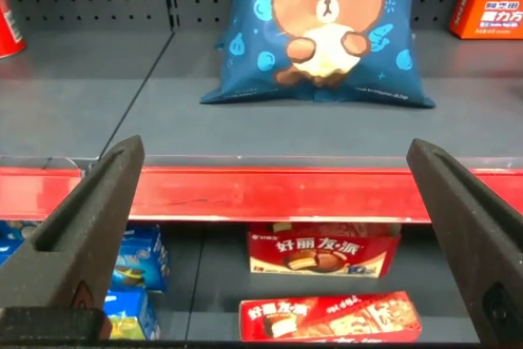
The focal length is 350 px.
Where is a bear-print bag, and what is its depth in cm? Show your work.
Location: (316, 38)
Endpoints: (224, 34), (411, 38)
Size in the image = √((411 - 224)² + (38 - 34)²) = 187 px
True size ≈ 16.3 cm
Distance = focal length × true size / size in the image = 350 × 16.3 / 187 = 30.5 cm
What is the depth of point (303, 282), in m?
0.661
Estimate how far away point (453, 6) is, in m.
0.485
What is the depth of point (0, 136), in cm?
28.7
